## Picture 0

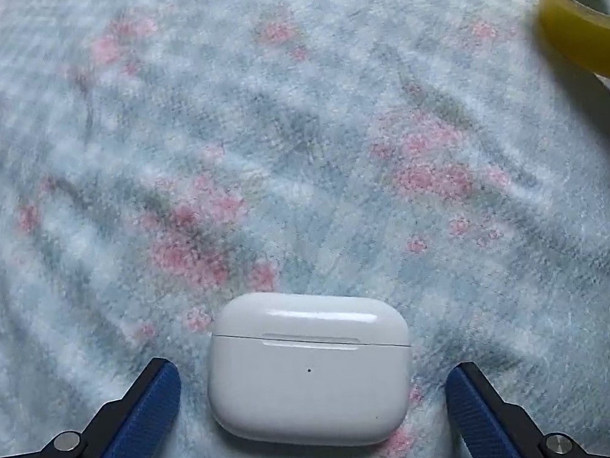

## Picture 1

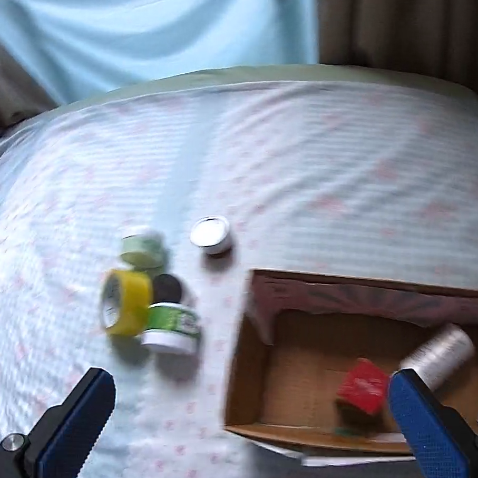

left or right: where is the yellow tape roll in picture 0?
Right
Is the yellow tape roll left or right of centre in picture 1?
Left
